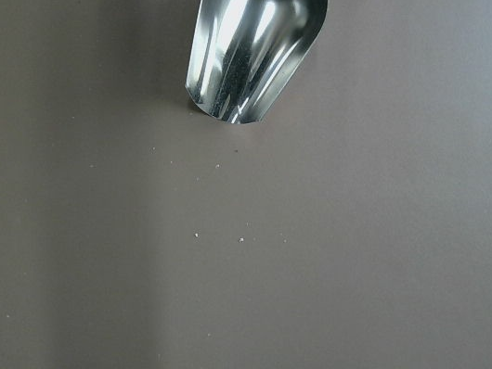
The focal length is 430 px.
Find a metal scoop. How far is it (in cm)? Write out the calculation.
Location: (257, 39)
Edges: (199, 6), (317, 35)
Size in the image = sqrt((317 - 199)^2 + (35 - 6)^2) = 122 px
Real size: about 9.5 cm
Depth = focal length * real size / size in the image = 430 * 9.5 / 122 = 33.5 cm
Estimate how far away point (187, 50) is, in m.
0.368
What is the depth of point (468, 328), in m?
0.389
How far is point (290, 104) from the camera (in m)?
0.375
